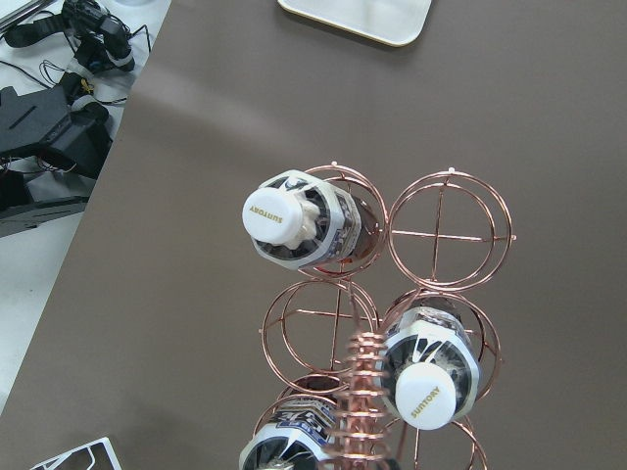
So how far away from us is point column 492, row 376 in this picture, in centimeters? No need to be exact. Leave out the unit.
64
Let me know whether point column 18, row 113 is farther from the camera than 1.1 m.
No
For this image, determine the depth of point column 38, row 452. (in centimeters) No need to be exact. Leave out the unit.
68
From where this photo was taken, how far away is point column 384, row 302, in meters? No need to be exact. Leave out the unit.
0.65
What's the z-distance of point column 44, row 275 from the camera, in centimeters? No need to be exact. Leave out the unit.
76
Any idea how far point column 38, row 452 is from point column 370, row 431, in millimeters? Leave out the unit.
622
